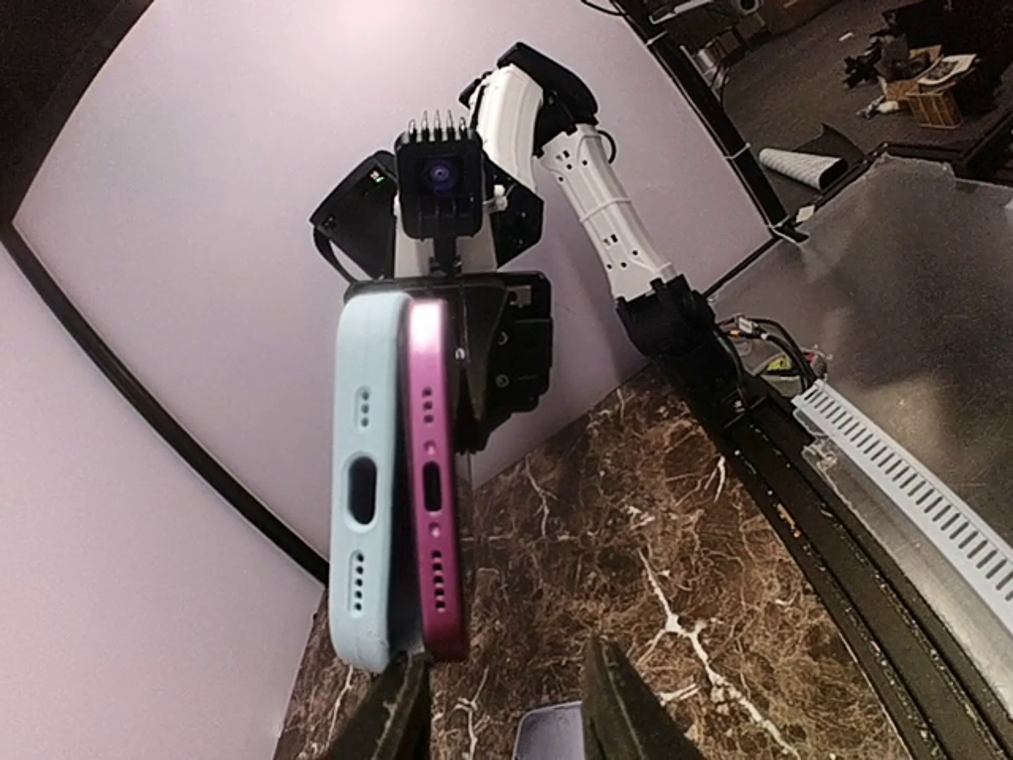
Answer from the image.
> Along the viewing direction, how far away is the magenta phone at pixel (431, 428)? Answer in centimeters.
The depth is 8.8 centimeters.
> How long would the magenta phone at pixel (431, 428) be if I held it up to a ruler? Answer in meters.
Roughly 0.063 meters.
